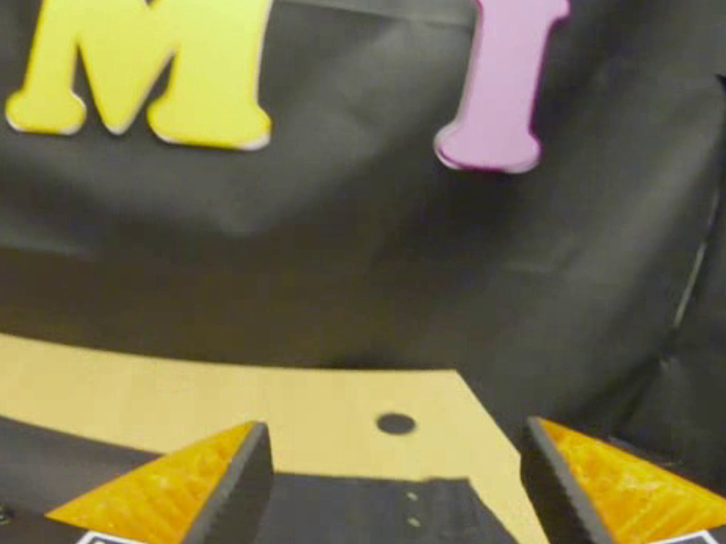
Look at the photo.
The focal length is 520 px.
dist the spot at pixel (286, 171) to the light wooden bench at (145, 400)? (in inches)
Around 15.3 in, point to point.
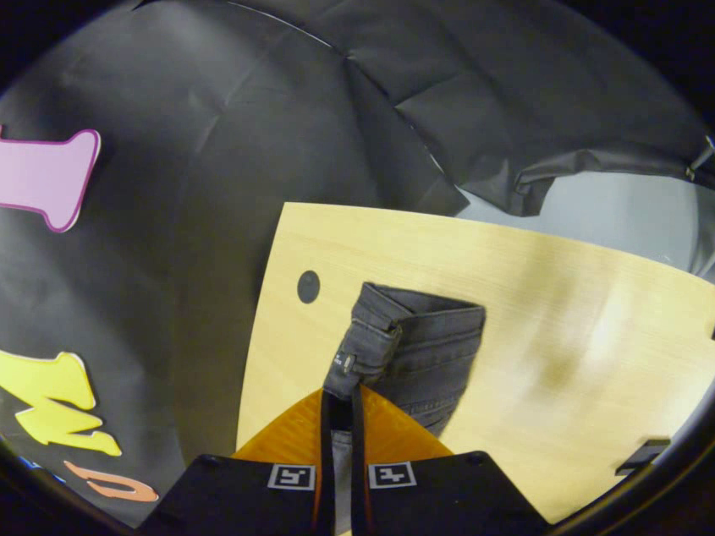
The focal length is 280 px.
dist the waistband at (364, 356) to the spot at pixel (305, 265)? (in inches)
Around 12.8 in, point to point.
